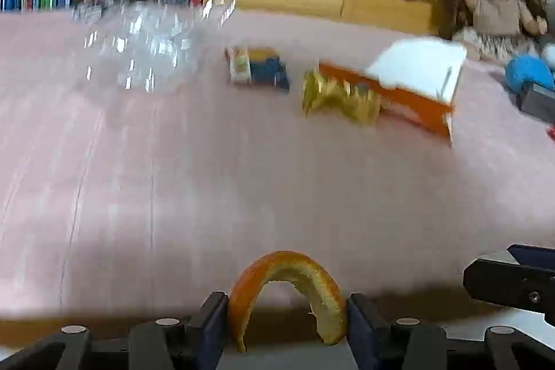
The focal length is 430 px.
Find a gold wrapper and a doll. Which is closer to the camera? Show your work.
Gold wrapper: at (355, 101), depth ≈ 35.2 cm
Doll: at (494, 2), depth ≈ 66.5 cm
Depths: 35.2 < 66.5
Answer: gold wrapper
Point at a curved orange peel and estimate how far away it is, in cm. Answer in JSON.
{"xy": [294, 268], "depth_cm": 14.7}
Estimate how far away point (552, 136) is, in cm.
45.4
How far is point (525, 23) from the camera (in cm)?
65.8
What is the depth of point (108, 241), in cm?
20.9
